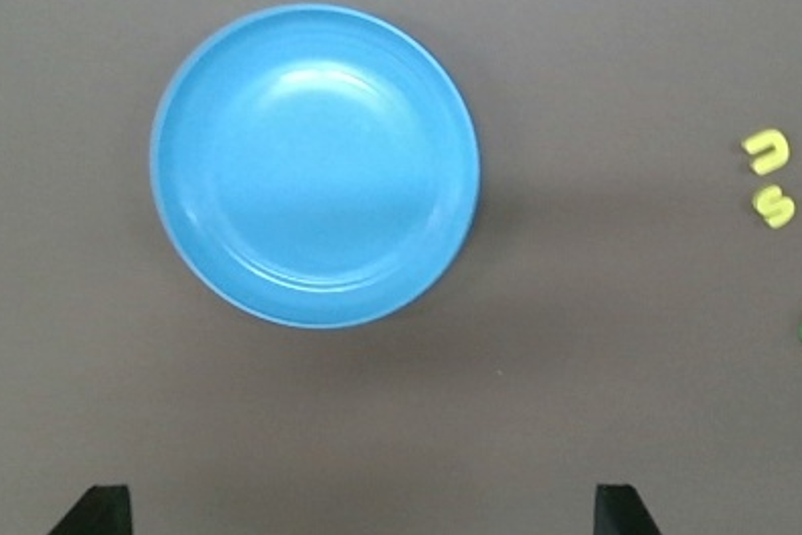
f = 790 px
Ignoring sideways offset, the blue plate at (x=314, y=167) is ahead of the fingertips along the approach axis by 33.5 cm.
The lateral move that lines the hand up with the blue plate is 5.3 cm left.
In the tool frame, the blue plate's up/down displacement from the approach line is 5.7 cm up.
